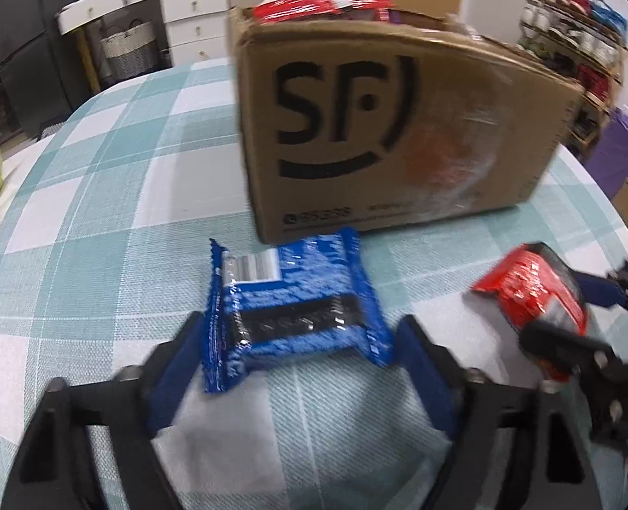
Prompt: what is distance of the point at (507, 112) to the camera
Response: Roughly 0.125 m.

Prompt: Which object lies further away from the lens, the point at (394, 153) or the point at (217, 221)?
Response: The point at (217, 221).

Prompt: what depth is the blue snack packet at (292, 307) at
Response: Roughly 0.132 m.

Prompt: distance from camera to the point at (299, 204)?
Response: Roughly 0.153 m.

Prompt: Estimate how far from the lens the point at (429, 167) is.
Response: Roughly 0.151 m.

